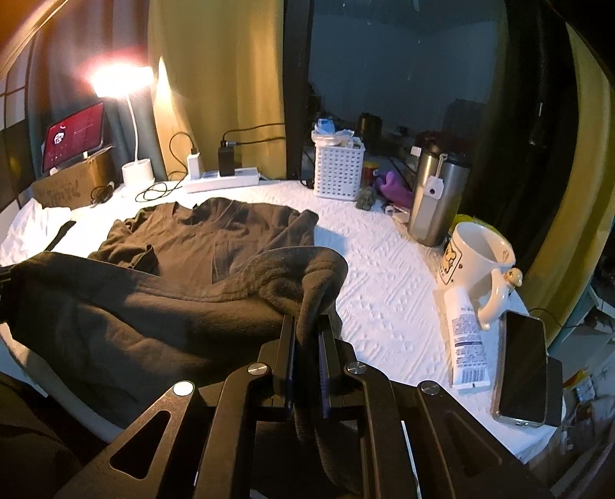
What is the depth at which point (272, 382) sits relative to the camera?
0.248 ft

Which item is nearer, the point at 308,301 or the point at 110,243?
the point at 308,301

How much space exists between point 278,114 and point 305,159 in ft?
0.43

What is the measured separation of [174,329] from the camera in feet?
0.45

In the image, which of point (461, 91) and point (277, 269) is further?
point (461, 91)

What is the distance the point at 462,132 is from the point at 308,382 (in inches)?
34.80

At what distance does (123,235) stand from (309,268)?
15.40 inches

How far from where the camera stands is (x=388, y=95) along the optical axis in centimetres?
59.8

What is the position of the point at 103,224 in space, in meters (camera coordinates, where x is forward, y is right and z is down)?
(0.386, -0.454, -0.088)

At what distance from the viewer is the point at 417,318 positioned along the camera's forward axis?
0.25 meters

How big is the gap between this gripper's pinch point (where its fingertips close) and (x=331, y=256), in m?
0.04

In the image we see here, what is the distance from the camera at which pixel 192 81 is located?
0.38 m

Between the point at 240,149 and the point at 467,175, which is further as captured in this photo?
the point at 240,149

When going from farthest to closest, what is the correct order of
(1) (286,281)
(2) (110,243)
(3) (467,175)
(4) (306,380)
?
(2) (110,243)
(3) (467,175)
(1) (286,281)
(4) (306,380)

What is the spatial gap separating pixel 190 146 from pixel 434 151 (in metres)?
0.53

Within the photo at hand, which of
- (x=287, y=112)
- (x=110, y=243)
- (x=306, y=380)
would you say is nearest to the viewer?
(x=306, y=380)

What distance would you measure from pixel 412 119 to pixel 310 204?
1.690ft

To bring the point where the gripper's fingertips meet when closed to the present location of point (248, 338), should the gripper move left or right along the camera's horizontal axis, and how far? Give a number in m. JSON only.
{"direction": "left", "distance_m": 0.035}

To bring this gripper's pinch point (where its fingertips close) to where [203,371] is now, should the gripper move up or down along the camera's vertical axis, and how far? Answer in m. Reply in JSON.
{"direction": "down", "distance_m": 0.039}

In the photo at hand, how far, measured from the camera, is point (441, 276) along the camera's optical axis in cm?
28.6

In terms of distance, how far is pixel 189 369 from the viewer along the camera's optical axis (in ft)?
0.47

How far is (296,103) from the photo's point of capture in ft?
1.42

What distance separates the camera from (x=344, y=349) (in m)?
0.09

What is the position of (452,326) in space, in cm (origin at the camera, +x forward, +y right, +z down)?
(21.8, 16.0, 6.8)

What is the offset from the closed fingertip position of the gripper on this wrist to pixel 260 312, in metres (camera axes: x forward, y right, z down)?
(0.003, -0.027, -0.009)

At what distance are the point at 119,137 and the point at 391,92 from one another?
33.20 inches

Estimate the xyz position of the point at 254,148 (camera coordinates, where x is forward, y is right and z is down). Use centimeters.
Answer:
(52.4, -12.5, -28.1)
